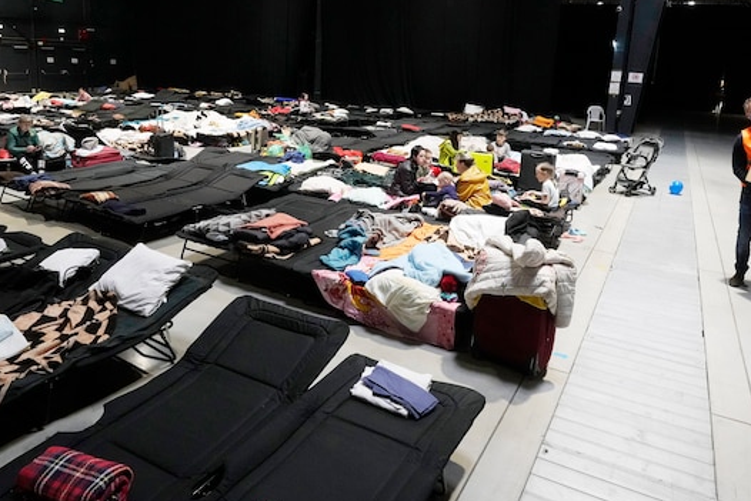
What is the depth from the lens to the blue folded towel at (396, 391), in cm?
224.9
